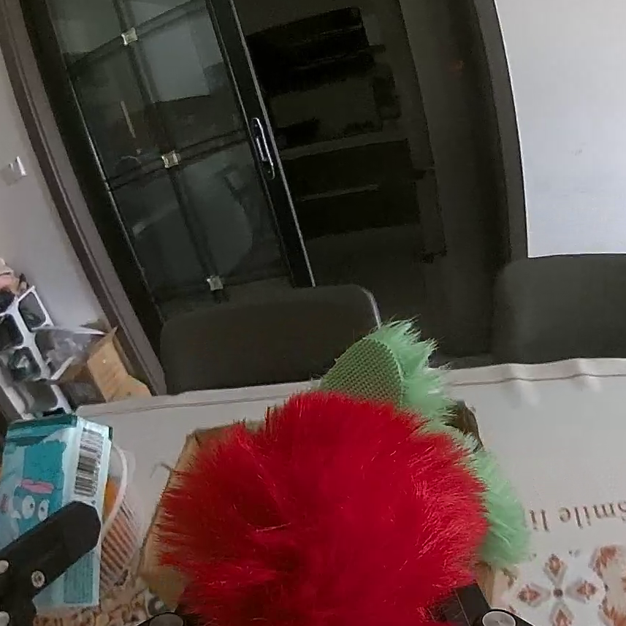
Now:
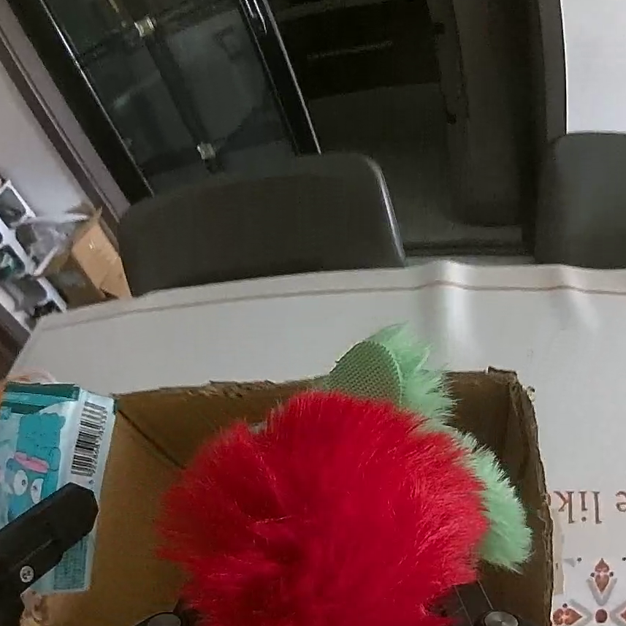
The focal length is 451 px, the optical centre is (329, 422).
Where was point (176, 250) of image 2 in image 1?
[211, 358]
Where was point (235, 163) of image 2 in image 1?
[238, 294]
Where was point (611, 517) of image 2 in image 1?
[556, 526]
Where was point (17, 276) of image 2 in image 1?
[32, 379]
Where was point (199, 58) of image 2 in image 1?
[215, 195]
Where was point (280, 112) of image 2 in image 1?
[282, 251]
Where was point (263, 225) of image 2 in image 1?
[283, 340]
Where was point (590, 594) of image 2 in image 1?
[546, 578]
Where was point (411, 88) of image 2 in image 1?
[394, 228]
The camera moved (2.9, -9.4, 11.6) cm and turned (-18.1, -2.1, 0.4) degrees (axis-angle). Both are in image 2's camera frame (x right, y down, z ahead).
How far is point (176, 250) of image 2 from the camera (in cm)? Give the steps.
Same point in image 1: (211, 358)
Lens distortion: too large to triangulate
Estimated depth: about 51.5 cm
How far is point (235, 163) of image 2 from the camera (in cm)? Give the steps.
Same point in image 1: (238, 294)
Lens distortion: too large to triangulate
Estimated depth: about 129.9 cm
